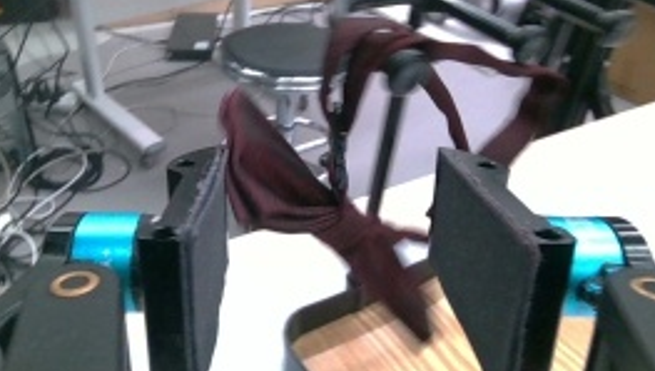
Find the tray and give the pixel. <300, 347>
Depth-wise, which is further back, point <158, 183> or point <559, 290>? Answer in a sentence. Looking at point <158, 183> and point <559, 290>, the one further back is point <158, 183>.
Can you tell me which is farther away, point <255, 347> or point <130, 108>? Answer in a sentence. Comparing point <255, 347> with point <130, 108>, the object at greater depth is point <130, 108>.
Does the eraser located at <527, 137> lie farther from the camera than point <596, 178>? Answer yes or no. I don't see any eraser in this image.
